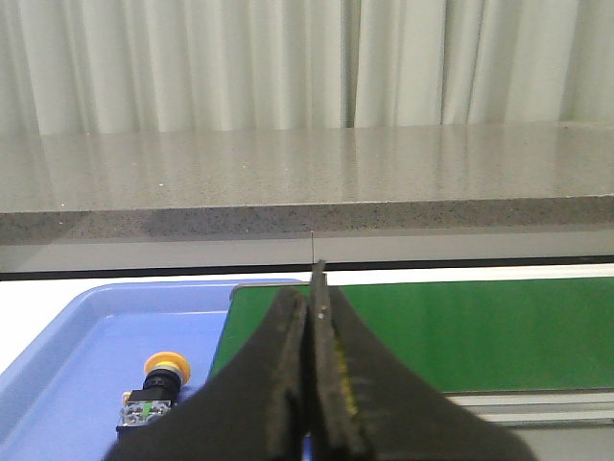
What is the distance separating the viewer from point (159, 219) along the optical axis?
0.596 m

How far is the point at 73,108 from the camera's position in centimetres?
108.0

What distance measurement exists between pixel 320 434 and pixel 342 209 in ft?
1.726

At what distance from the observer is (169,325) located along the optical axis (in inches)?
19.99

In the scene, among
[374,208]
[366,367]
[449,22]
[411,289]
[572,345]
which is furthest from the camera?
[449,22]

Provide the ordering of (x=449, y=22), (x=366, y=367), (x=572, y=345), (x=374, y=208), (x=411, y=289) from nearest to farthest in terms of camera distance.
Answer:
(x=366, y=367) → (x=572, y=345) → (x=411, y=289) → (x=374, y=208) → (x=449, y=22)

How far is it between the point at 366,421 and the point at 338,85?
104.9 cm

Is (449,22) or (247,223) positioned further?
(449,22)

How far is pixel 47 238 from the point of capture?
60.4cm

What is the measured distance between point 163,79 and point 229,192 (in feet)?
1.770

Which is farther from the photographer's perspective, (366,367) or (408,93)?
(408,93)

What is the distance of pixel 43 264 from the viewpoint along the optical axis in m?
0.617

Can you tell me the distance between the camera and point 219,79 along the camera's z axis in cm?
106.3

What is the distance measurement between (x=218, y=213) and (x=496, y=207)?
1.164ft

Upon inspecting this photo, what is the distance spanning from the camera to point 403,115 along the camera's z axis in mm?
1086

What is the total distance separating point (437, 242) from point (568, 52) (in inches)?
28.23

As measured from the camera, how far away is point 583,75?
108.1 centimetres

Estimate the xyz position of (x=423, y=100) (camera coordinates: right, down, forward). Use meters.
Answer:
(0.264, -0.248, 1.076)

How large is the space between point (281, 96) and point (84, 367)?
0.763m

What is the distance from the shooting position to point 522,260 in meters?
0.633

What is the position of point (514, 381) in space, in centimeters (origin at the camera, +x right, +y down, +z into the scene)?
(13.7, 11.4, 31.4)

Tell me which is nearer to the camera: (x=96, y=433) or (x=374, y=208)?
(x=96, y=433)

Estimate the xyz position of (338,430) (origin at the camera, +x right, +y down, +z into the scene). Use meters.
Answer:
(0.004, 0.030, 0.064)
